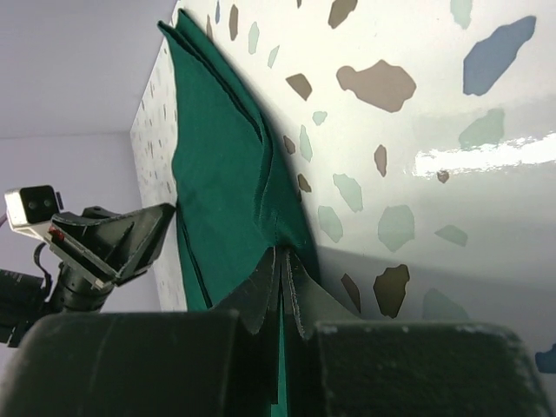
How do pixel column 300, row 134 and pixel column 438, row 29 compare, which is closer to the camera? Pixel column 438, row 29.
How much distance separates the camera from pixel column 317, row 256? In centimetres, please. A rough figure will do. 14 cm.
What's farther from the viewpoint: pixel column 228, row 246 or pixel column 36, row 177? Pixel column 36, row 177.
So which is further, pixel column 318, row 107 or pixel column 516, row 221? Pixel column 318, row 107.
